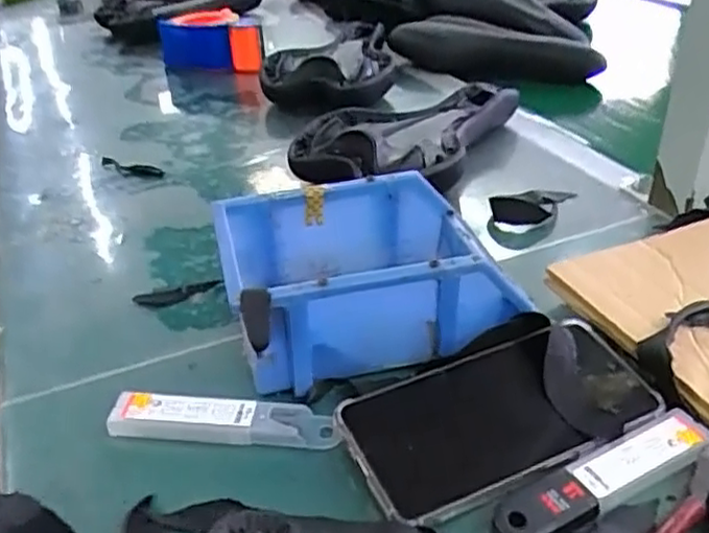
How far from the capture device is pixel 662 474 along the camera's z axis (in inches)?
14.17

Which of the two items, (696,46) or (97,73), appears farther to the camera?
(97,73)

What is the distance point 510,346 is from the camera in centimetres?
42.7

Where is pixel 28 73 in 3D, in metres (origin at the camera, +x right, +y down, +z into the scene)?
(-0.564, -0.334, 1.226)

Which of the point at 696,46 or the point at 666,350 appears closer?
the point at 666,350

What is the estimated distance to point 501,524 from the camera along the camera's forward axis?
33.5 cm

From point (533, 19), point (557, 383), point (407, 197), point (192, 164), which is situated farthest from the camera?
point (533, 19)

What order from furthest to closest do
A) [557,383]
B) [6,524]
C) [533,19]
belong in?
[533,19] → [557,383] → [6,524]

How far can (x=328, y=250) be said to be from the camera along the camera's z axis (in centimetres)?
49.9

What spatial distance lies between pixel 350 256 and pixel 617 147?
0.411m

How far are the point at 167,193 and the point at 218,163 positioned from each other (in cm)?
7.0

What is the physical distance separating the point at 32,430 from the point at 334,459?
0.583 ft

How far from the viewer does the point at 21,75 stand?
4.061 feet

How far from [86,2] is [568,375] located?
120.4 centimetres

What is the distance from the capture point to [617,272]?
1.567 ft

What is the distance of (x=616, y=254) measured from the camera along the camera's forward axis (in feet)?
1.640

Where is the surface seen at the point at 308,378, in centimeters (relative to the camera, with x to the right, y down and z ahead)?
(-2.7, 6.6, 42.6)

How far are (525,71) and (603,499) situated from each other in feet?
2.085

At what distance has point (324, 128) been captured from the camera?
644mm

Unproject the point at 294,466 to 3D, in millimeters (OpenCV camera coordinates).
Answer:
(-32, 107, 387)

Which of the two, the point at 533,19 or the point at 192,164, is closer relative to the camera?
the point at 192,164

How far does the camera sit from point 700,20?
0.518 metres

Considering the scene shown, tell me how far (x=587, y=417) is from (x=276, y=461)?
16.7cm
